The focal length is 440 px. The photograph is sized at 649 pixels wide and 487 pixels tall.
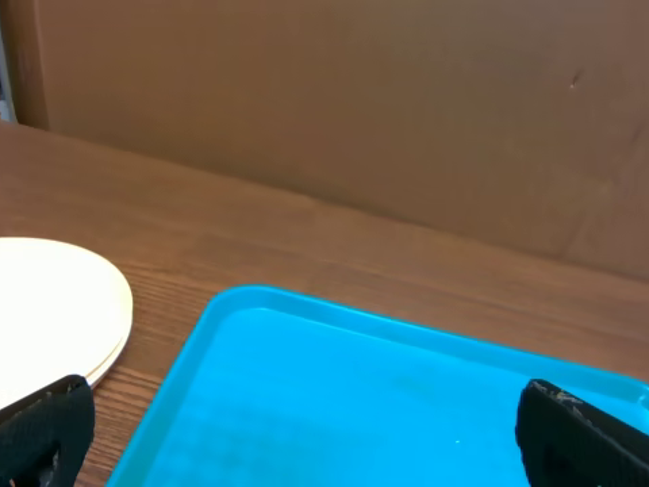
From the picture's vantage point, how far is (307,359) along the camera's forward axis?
13.54 inches

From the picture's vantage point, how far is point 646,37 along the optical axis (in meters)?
0.476

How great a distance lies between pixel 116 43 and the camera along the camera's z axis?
573 millimetres

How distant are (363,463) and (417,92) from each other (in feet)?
1.381

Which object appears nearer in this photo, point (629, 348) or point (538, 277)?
point (629, 348)

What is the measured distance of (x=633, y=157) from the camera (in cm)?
54.1

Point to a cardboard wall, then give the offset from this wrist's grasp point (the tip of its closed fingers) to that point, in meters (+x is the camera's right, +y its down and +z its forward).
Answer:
(344, 94), offset (0.029, -0.220, 0.454)

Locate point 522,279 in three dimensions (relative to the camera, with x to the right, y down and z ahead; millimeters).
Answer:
(241, 44, 545)

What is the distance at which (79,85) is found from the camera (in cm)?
61.6

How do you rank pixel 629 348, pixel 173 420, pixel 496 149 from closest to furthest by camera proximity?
pixel 173 420 → pixel 629 348 → pixel 496 149

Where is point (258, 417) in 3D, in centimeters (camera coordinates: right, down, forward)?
(-4.3, 11.4, 28.6)

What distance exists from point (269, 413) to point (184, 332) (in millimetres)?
98

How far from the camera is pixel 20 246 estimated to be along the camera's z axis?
1.134 feet

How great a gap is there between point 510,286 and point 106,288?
0.433 m

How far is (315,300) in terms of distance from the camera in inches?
15.20

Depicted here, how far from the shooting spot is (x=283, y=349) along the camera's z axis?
347 millimetres

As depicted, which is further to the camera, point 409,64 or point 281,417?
point 409,64

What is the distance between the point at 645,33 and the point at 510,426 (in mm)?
434
